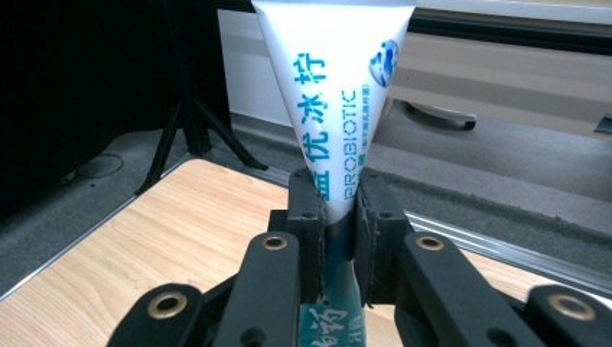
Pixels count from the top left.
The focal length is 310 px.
Query: camera to the point at (25, 165) distance pls
(Unit: cm) Use a full sentence.
Result: The camera sees the point at (25, 165) at a depth of 113.8 centimetres.
Query: Range to the point at (181, 83)? (Unit: cm) Use a full sentence.
Result: From the viewpoint of this photo, the point at (181, 83) is 120.1 centimetres away.
Query: camera distance: the point at (381, 62) less than the point at (129, 181)? (yes/no)
Result: yes
Query: What's the camera's distance to the point at (322, 161)? (Unit: cm) Use a full sentence.
Result: Relative to the camera, the point at (322, 161) sits at a depth of 8.3 centimetres.
Query: What distance separates the point at (455, 83) from the camera? (Unit: cm) Tell me briefly.
Result: The camera depth at the point at (455, 83) is 116.1 centimetres.
Query: The point at (221, 153) — depth? (Unit: cm) Use a full sentence.
Result: The z-distance from the camera to the point at (221, 153) is 155.1 centimetres.
